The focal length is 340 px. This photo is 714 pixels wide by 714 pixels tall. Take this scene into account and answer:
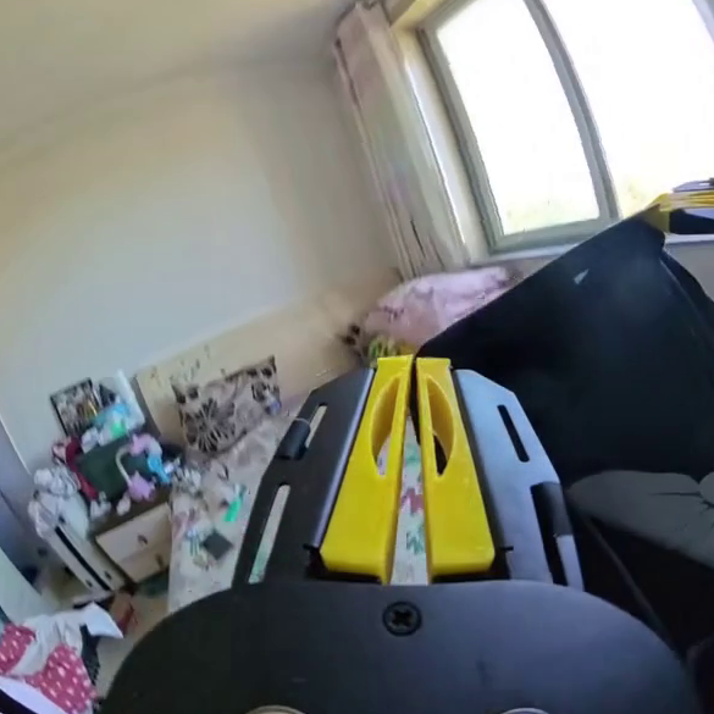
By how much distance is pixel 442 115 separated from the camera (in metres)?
1.720

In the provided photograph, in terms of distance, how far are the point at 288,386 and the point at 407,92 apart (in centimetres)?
199.0

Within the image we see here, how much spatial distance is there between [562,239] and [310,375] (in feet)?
5.748

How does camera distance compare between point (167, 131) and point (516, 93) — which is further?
point (167, 131)

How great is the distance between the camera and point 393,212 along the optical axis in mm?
2168

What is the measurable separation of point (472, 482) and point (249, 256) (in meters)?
2.327

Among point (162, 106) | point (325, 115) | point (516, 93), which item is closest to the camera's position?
point (516, 93)

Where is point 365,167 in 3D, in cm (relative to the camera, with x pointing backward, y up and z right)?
(-237.0, 142.4, 2.7)

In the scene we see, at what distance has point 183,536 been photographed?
1.279 meters

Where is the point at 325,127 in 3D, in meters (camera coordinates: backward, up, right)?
(-2.214, 1.681, -0.289)

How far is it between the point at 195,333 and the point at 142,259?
58.5 cm

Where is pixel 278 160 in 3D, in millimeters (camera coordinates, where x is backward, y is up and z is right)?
(-2132, 1337, -578)

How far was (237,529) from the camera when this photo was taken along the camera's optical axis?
123.3cm

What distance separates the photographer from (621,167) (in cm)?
108.5

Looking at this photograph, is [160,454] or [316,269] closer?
[160,454]

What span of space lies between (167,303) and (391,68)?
6.467 ft

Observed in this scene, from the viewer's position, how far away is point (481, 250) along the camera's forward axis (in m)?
1.966

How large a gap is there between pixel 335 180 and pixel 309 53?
1.137 m

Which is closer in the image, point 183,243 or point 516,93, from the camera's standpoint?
point 516,93

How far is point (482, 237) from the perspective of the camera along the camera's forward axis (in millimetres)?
1957

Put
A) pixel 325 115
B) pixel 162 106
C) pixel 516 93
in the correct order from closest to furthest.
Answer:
pixel 516 93 → pixel 162 106 → pixel 325 115

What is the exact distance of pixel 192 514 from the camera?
1420mm

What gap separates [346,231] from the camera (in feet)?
7.916
